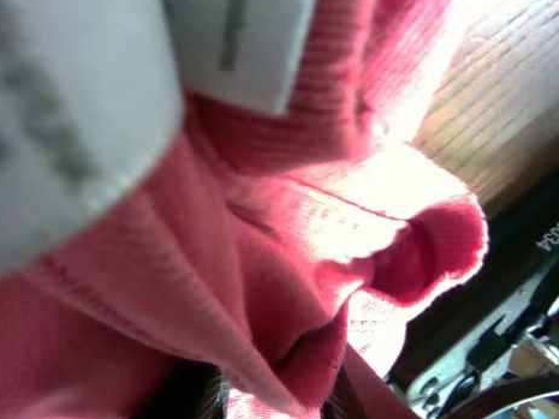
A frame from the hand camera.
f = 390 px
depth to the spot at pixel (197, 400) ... 0.065 m
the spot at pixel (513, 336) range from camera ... 0.167 m
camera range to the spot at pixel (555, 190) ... 0.176 m
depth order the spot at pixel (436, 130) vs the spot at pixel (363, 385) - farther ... the spot at pixel (436, 130)
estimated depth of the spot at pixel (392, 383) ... 0.144 m
